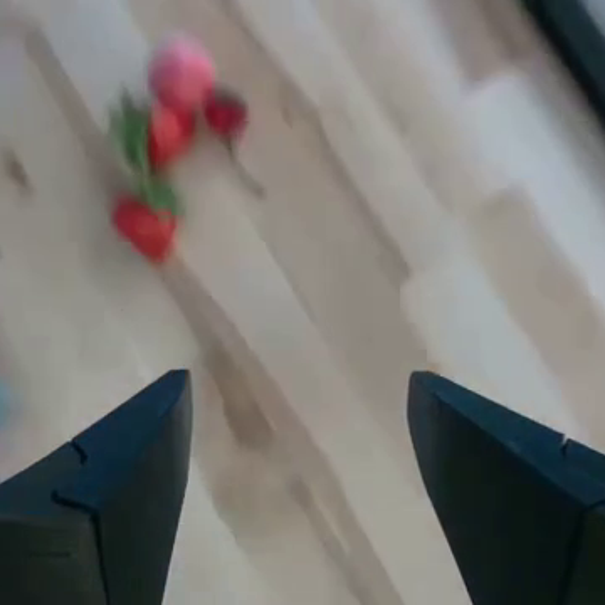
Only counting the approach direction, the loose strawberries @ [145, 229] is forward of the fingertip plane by 16 cm.
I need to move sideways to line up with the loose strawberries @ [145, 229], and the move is 7 cm left.
